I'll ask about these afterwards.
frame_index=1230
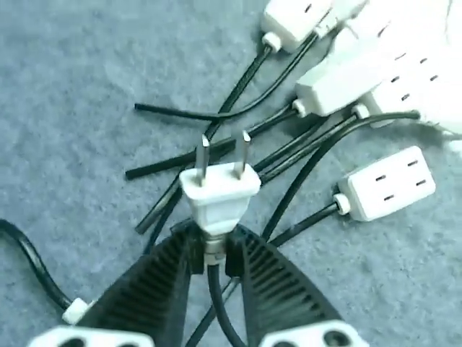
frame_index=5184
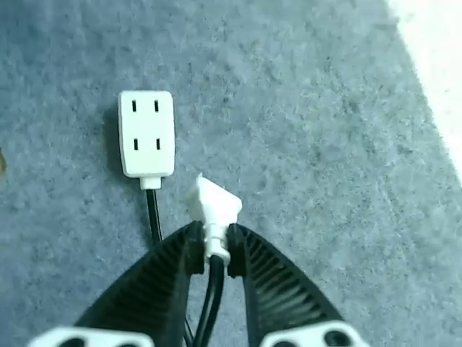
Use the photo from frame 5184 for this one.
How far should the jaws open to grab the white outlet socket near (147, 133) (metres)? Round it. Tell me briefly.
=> About 0.03 m across.
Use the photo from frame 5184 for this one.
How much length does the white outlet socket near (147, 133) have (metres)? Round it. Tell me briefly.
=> Approximately 0.05 m.
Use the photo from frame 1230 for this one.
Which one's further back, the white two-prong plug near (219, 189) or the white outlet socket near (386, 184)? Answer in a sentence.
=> The white outlet socket lies farther out.
